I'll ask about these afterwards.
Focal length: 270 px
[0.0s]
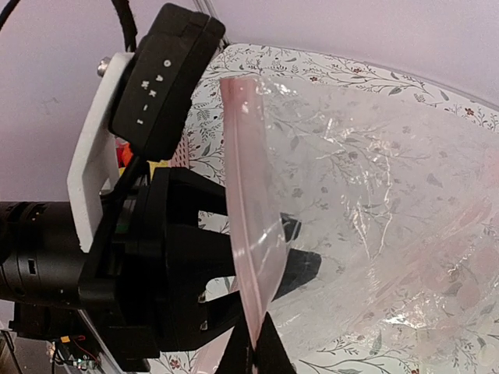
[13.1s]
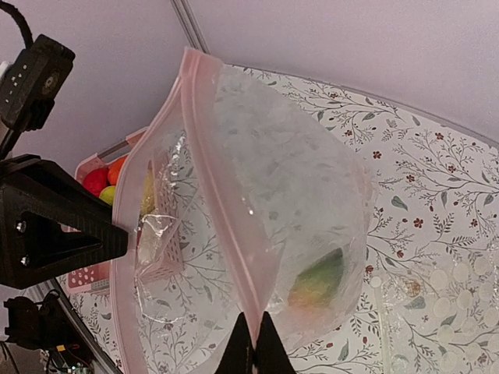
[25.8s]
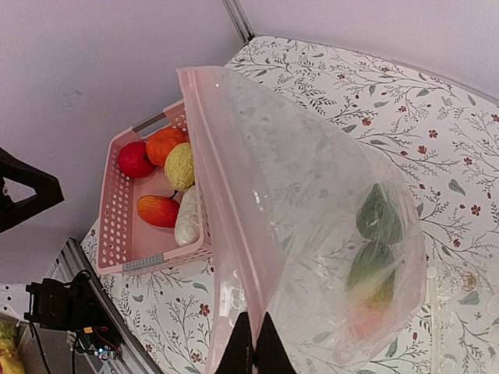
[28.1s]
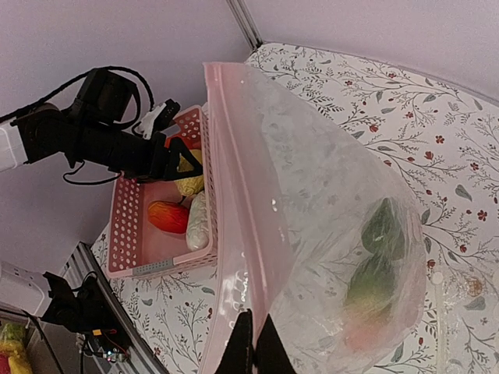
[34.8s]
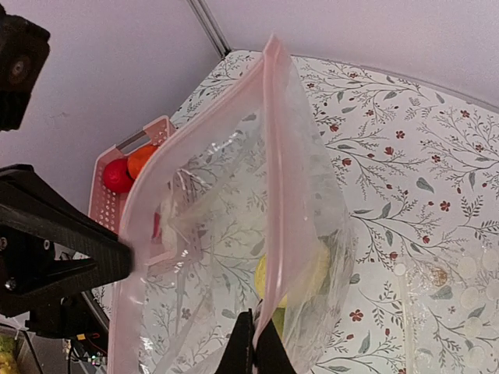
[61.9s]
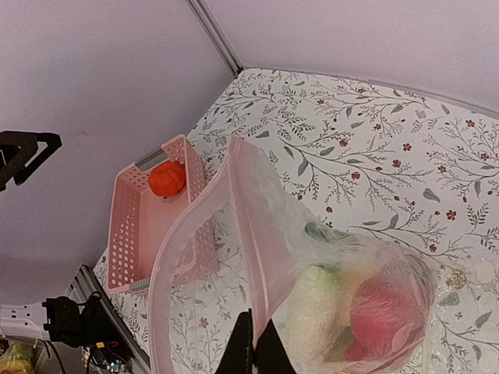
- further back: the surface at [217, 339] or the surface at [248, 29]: the surface at [248, 29]
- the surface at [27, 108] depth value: 39.8cm
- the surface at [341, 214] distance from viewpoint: 39.7cm
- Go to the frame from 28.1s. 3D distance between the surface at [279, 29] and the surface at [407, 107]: 39.7cm
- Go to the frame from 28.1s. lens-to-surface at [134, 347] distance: 38.3cm
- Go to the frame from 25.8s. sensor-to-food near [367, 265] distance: 28.7cm
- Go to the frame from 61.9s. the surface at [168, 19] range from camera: 56.6cm
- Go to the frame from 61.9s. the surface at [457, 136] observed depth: 36.4cm
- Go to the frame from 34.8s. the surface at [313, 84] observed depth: 51.2cm
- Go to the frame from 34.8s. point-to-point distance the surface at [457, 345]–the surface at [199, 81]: 82.7cm
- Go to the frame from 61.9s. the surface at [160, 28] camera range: 56.1cm
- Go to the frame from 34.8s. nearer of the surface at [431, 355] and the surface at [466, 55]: the surface at [431, 355]
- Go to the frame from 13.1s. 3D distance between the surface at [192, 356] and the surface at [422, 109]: 62.5cm
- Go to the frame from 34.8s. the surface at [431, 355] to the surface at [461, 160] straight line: 29.2cm
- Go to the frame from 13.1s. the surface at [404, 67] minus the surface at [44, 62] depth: 32.4cm
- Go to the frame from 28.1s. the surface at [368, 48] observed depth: 48.7cm
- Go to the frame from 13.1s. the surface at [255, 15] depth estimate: 51.7cm
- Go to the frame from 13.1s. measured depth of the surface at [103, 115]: 55.8cm
